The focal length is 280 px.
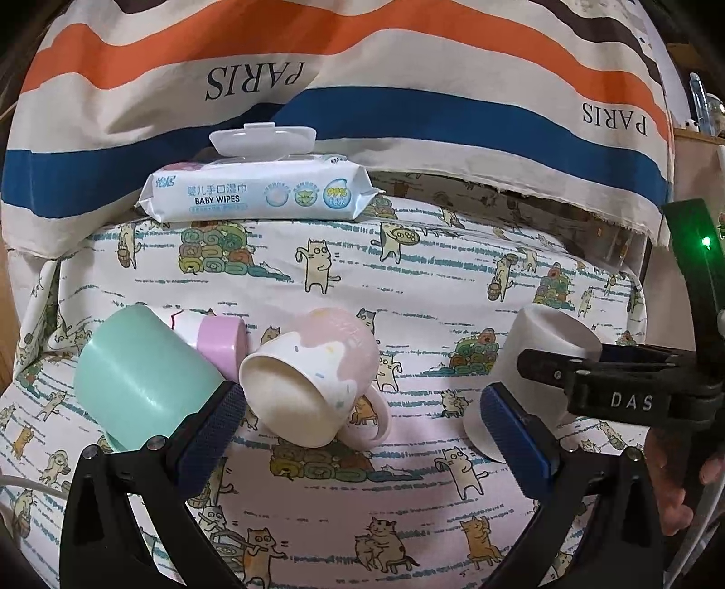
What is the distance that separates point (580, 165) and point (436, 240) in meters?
0.29

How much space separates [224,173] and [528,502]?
14.14 inches

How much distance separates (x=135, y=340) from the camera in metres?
0.13

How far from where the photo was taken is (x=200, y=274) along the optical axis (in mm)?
235

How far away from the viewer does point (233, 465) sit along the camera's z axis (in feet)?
0.53

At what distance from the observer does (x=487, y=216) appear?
38.4 cm

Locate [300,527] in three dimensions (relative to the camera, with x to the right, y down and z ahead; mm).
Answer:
(-37, 139, 129)

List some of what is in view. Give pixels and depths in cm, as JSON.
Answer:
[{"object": "mint green cup", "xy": [141, 372], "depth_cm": 11.9}, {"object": "cat-print cloth", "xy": [408, 272], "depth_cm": 26.4}, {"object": "small pink-capped container", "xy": [218, 340], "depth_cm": 20.9}]

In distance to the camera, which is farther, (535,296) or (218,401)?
(535,296)

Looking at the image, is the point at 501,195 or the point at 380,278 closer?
the point at 380,278

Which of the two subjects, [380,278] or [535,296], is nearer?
[380,278]

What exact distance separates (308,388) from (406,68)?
0.33m

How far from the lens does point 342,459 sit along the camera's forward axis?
0.613 feet

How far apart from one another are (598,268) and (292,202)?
0.45 m

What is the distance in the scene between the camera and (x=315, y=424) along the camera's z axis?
19.1cm

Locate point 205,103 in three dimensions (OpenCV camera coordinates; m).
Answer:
(-0.145, -0.187, 0.180)

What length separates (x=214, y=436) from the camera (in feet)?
0.26

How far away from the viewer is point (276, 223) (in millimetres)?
230
